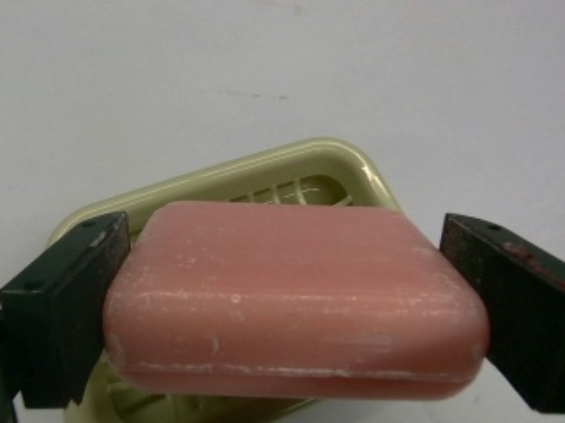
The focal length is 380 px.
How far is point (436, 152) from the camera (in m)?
0.185
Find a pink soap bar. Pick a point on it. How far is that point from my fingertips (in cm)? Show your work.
Where the fingertips would meet: at (278, 237), depth ≈ 11.4 cm
Pink soap bar: at (285, 302), depth ≈ 7.0 cm
Ahead = object depth − fingertip depth = 7.0 − 11.4 = -4.4 cm
Right of the fingertips ≈ -0.2 cm
Down from the fingertips ≈ 0.9 cm
Straight-line distance = √(ahead² + right² + down²) = √((-4.4)² + (-0.2)² + 0.9²) = 4.5 cm
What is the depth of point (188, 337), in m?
0.069
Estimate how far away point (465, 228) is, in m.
0.083
